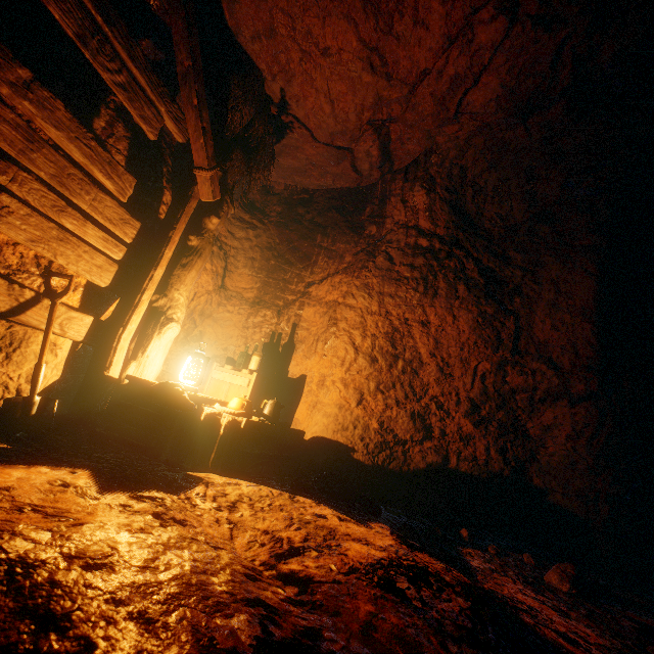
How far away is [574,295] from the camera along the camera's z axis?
4062 mm

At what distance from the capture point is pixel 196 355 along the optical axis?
10.8 feet

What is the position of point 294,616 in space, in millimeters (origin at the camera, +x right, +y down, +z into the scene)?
(-108, 974, 1100)

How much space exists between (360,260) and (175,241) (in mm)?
2645

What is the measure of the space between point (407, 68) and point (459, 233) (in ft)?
6.86

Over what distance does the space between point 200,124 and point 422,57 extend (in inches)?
94.2

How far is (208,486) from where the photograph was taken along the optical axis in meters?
2.20

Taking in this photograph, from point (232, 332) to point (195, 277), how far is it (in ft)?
5.23

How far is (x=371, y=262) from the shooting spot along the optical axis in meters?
4.94

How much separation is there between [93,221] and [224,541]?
297 cm

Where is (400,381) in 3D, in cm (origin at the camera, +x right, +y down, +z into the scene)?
(97, 72, 433)

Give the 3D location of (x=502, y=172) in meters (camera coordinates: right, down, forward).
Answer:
(2.41, -2.13, 4.49)

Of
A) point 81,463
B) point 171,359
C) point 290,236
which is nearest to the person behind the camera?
point 81,463

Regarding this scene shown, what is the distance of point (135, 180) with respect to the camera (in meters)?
3.10

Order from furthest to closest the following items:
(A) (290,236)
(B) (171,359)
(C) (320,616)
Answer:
(A) (290,236), (B) (171,359), (C) (320,616)

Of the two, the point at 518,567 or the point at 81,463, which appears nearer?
the point at 81,463

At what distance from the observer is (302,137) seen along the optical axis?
15.9 feet

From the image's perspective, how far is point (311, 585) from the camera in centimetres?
133

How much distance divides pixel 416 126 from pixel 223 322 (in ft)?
12.8

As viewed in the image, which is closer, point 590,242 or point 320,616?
point 320,616

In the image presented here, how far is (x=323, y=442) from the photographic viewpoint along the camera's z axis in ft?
13.0

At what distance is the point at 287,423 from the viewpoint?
3631mm

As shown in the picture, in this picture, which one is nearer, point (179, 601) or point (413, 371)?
point (179, 601)
